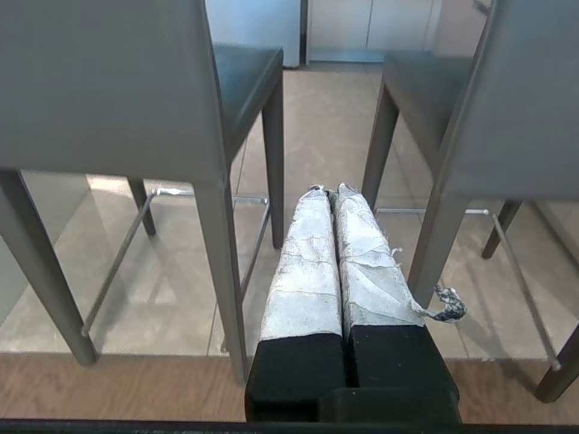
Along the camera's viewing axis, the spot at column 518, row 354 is 88 centimeters out.
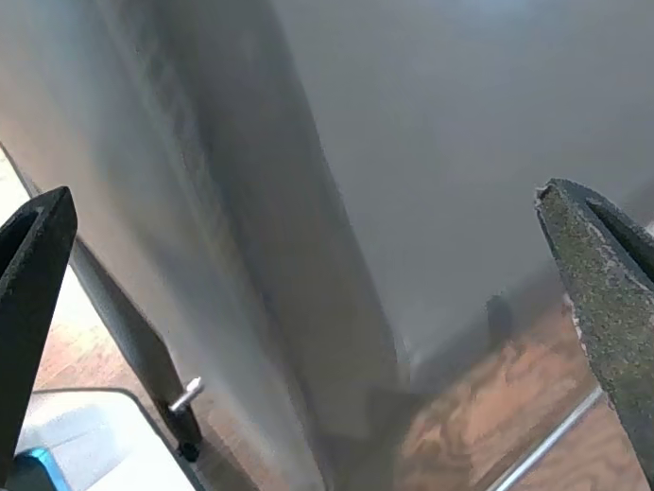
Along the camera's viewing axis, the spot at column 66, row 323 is 96 centimeters out.
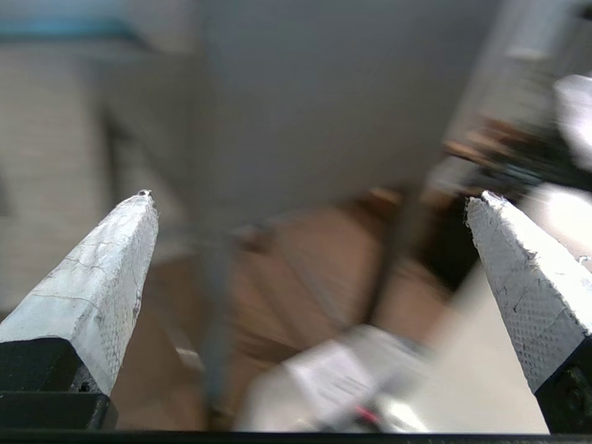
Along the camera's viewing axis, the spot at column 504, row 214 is 11 centimeters out.
